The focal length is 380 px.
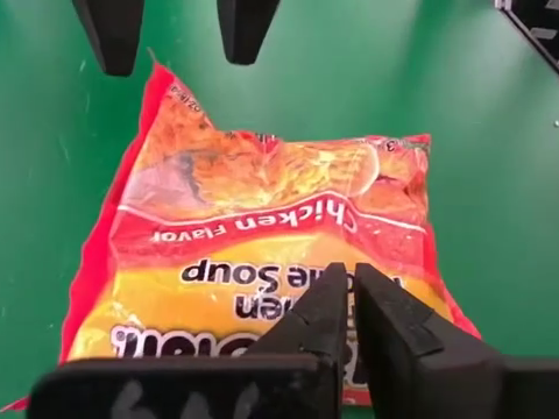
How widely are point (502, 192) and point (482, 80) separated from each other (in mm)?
115

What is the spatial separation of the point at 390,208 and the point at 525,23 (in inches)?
20.45

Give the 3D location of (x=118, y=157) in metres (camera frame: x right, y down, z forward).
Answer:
(-0.075, -0.024, 0.184)

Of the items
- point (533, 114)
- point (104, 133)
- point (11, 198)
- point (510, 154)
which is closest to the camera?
point (11, 198)

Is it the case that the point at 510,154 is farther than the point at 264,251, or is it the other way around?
the point at 510,154

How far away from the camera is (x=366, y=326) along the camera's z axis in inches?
3.40

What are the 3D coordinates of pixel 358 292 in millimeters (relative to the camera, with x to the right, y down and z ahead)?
(20, 21, 92)

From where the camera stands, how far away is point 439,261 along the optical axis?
0.17m

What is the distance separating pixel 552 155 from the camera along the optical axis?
229 mm

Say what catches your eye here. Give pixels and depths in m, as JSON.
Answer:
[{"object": "packet", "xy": [256, 234], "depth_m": 0.124}]

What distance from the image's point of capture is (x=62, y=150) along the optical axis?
0.18 m

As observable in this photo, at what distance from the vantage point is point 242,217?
0.13 metres

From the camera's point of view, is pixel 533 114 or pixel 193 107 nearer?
pixel 193 107

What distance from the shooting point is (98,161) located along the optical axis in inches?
7.13

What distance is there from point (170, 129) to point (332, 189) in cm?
6.3

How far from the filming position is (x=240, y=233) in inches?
4.90

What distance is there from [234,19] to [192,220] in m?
0.06

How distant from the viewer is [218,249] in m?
0.12
